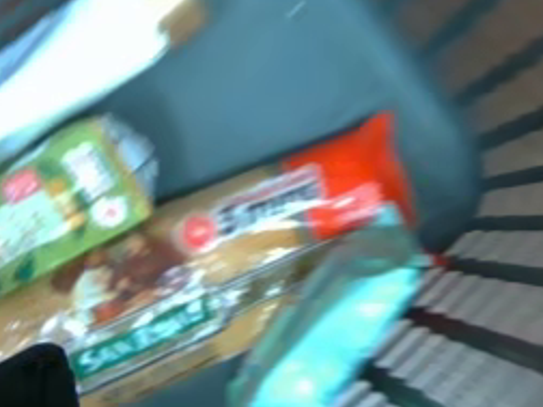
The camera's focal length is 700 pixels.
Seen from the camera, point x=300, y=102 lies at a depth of 40.8 centimetres.
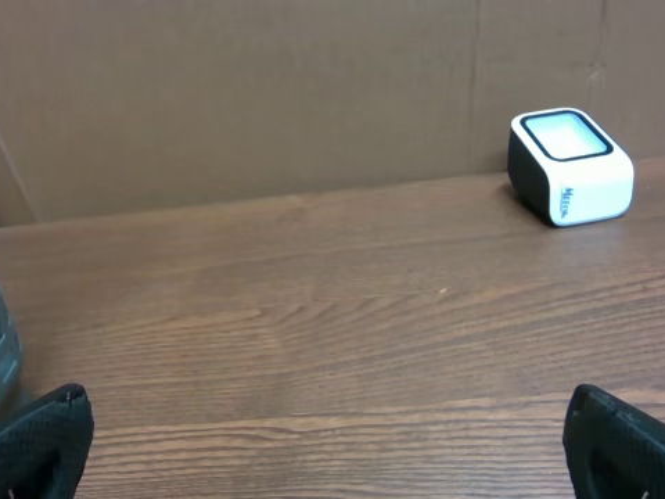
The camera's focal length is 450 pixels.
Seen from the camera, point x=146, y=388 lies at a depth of 33.7 centimetres.
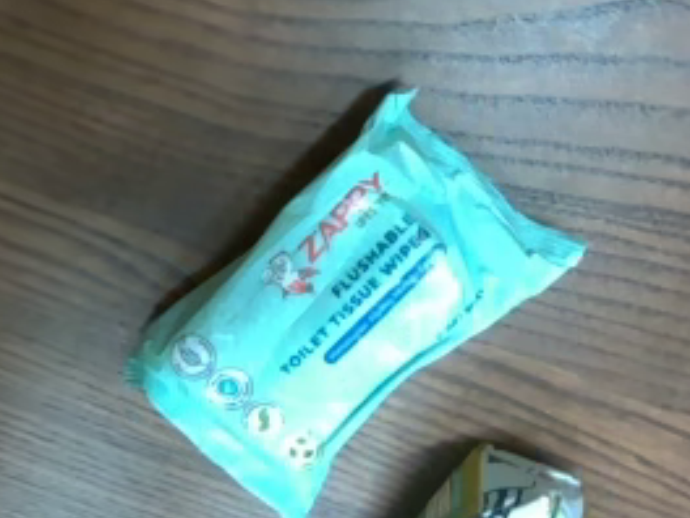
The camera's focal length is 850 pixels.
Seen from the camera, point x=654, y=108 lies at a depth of 27.2 centimetres.
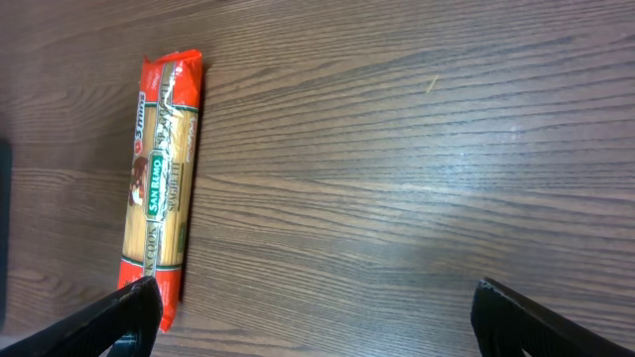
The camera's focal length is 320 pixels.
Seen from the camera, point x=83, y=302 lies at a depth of 44.5 centimetres.
